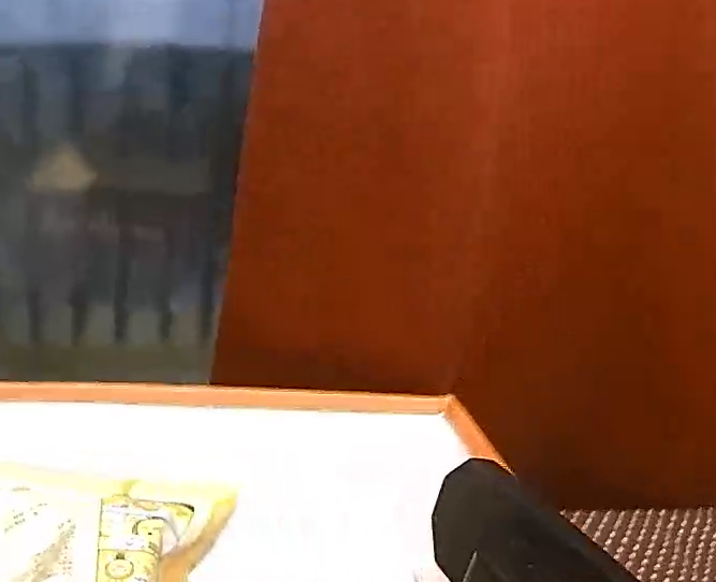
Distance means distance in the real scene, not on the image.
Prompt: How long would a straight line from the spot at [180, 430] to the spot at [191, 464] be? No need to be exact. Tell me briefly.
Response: Just about 22 millimeters.

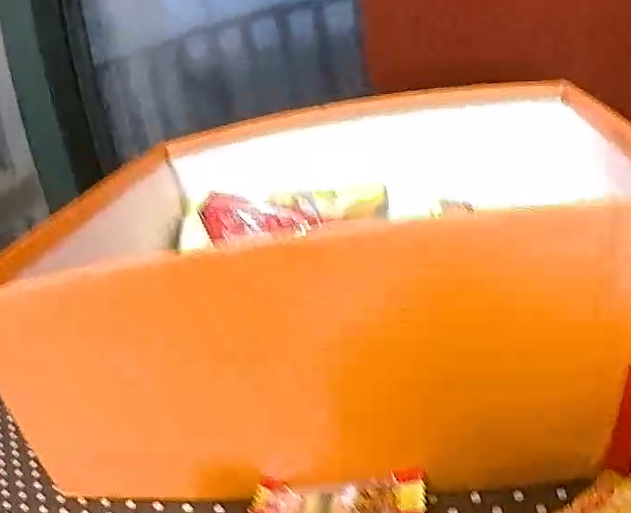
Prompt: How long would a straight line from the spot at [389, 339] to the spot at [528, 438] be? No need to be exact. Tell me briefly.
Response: Just about 63 millimeters.

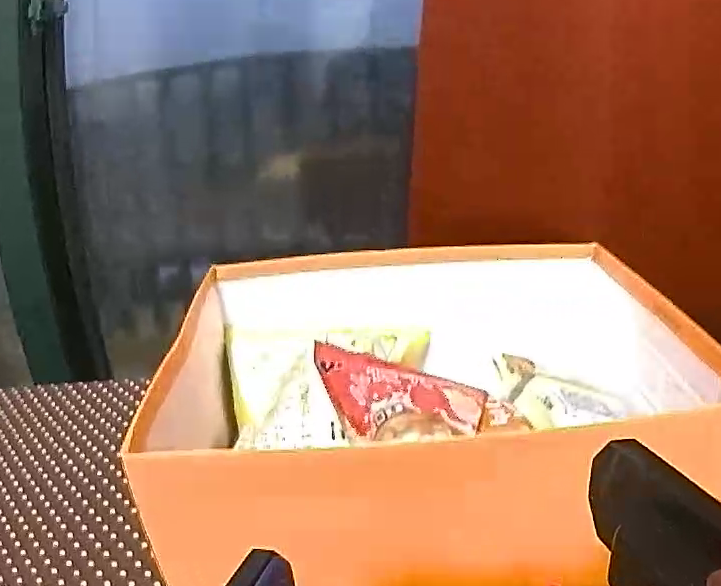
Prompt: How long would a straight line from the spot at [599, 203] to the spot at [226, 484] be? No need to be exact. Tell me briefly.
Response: Just about 353 millimeters.

